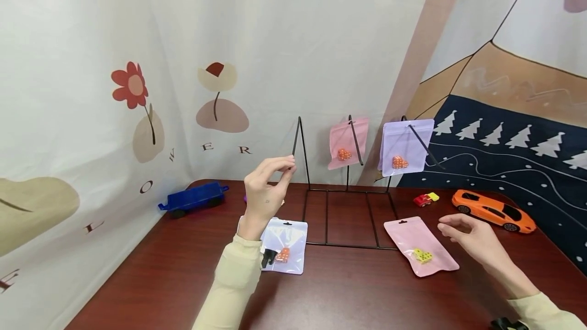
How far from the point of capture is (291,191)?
0.69m

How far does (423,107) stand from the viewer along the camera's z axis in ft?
1.71

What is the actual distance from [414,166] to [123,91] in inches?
24.74

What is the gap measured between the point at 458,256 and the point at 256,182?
1.587 ft

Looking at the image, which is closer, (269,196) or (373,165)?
(269,196)

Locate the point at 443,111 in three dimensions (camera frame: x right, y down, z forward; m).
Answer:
(0.345, -0.144, 0.527)

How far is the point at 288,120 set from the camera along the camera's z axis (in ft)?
1.83

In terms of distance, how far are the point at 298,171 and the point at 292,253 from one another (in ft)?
0.93

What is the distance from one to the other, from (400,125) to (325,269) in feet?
1.25

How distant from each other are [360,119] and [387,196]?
0.30 metres

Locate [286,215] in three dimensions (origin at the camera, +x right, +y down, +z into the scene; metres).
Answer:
(-0.043, 0.158, 0.603)

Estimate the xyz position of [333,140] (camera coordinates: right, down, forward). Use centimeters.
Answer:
(7.5, -6.2, 50.4)

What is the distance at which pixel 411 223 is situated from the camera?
55.1 centimetres

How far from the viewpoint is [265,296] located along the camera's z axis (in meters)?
0.44

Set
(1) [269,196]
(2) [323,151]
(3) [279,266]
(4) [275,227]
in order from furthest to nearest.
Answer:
(2) [323,151] → (4) [275,227] → (3) [279,266] → (1) [269,196]

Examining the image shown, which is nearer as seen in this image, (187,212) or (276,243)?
(276,243)

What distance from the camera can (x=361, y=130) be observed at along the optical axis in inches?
20.21

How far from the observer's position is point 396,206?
0.62m

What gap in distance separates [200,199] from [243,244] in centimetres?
35.4

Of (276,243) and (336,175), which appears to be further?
(336,175)

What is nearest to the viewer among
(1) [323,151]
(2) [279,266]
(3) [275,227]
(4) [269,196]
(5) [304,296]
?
(4) [269,196]

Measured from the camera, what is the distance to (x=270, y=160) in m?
0.35

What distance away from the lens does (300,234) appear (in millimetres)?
537
